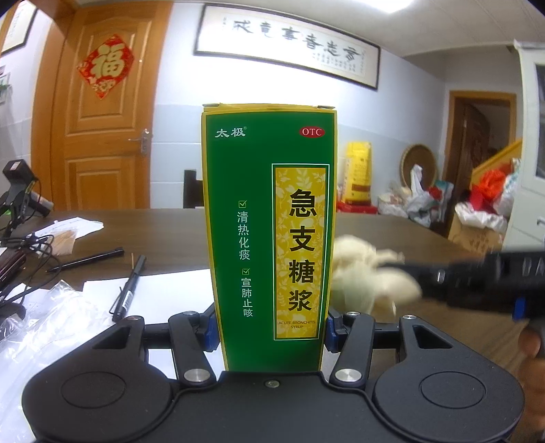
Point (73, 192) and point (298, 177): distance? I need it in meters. Somewhere around 1.963 m.
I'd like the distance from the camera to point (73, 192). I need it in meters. Looks like 1.425 m.
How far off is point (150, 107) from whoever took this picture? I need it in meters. About 1.476 m.
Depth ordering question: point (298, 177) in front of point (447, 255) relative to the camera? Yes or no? Yes
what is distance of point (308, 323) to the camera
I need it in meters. I'd estimate 0.107 m.
